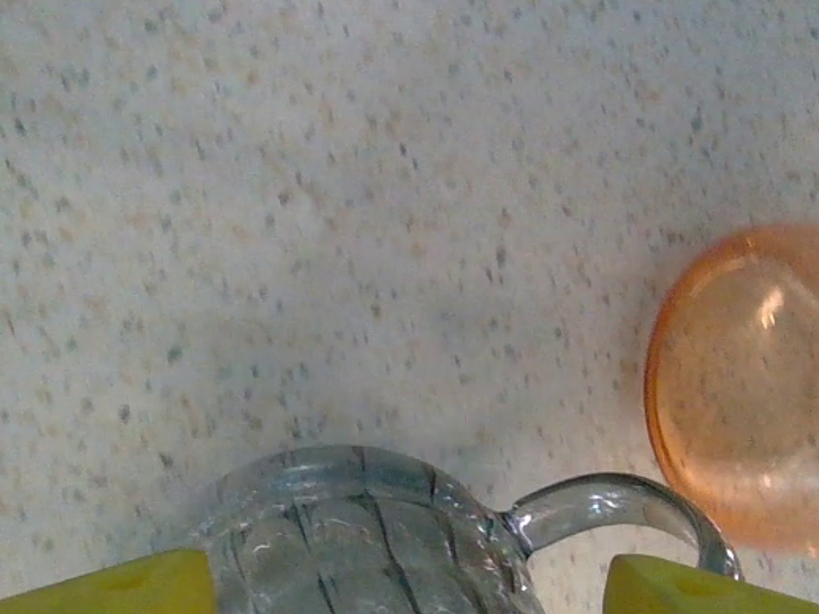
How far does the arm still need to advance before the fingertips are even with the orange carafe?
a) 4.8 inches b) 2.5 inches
a

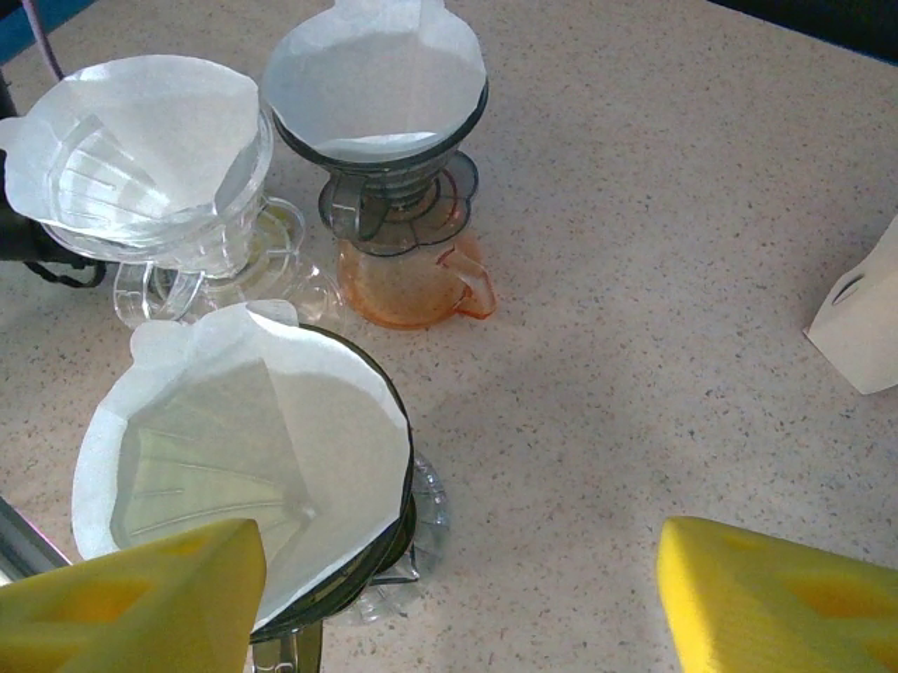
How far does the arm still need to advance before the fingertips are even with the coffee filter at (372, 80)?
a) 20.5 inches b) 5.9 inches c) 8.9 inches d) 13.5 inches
c

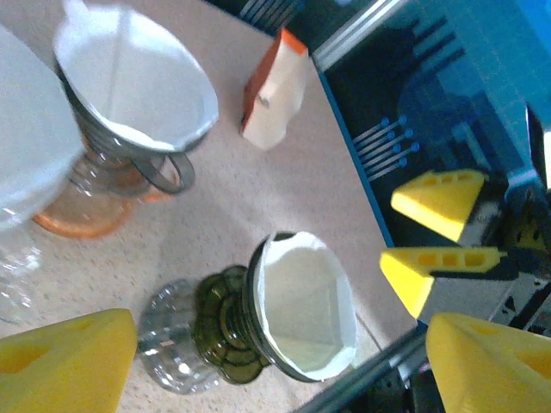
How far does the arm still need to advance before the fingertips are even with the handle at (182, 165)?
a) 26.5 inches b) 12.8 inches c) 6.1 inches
c

